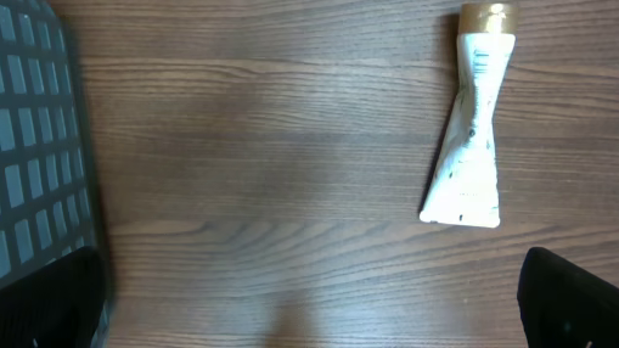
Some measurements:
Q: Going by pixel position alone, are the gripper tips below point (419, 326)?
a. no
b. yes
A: a. no
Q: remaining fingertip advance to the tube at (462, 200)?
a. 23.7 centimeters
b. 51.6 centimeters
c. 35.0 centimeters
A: a. 23.7 centimeters
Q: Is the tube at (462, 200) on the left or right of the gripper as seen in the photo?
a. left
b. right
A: b. right
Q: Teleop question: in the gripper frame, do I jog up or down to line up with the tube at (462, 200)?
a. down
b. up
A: a. down
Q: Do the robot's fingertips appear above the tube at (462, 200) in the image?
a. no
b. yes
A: a. no
